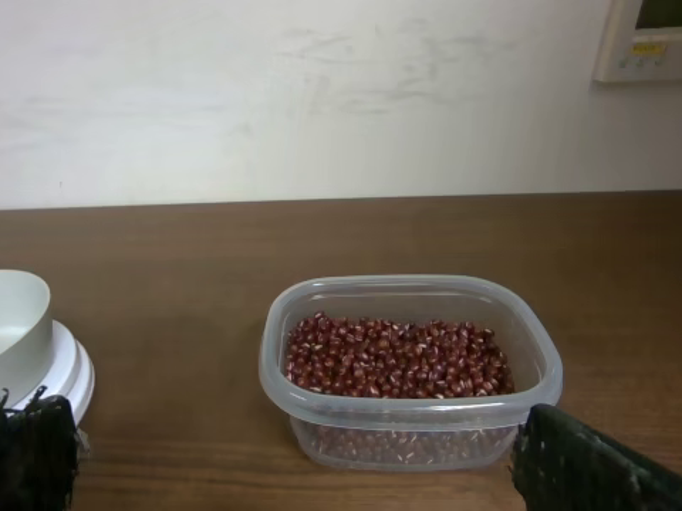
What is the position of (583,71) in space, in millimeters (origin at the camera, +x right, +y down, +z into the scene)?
(282, -215, 560)

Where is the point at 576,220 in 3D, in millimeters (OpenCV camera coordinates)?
(275, -41, 564)

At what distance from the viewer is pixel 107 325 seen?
1.276ft

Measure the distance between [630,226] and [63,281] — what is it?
2.051 feet

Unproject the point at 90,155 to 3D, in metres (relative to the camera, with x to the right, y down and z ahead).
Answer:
(-0.331, -0.133, 0.581)

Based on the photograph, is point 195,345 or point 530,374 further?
point 195,345

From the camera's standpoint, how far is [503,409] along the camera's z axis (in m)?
0.225

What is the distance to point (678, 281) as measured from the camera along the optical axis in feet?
1.484

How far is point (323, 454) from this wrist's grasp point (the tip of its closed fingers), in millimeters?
189

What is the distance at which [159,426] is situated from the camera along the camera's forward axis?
29.8 cm

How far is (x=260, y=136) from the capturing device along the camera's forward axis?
58.1 cm

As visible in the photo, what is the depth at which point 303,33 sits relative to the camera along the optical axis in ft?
1.723

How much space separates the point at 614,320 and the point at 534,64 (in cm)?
31.5

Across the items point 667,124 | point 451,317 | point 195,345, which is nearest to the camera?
point 451,317

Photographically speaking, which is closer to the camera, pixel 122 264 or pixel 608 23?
pixel 122 264

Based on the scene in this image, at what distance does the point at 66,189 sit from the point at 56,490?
62.7cm

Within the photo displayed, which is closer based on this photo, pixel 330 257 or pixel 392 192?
pixel 330 257

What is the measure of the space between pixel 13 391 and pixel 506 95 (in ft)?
1.871

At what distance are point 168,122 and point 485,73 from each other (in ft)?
1.280

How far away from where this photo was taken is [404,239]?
20.75 inches

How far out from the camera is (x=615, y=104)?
581mm

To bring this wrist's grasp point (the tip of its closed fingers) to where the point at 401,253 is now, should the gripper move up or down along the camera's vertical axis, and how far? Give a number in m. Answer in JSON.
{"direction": "up", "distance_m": 0.037}

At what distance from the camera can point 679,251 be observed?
500 mm

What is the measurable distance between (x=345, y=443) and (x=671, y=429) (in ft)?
0.693

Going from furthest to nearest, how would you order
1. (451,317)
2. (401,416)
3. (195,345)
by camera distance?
(195,345), (451,317), (401,416)

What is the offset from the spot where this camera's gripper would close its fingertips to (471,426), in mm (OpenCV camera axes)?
(69, 46, 129)

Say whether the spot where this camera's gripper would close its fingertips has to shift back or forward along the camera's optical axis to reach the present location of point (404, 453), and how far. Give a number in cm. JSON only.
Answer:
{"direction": "forward", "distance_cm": 16.0}
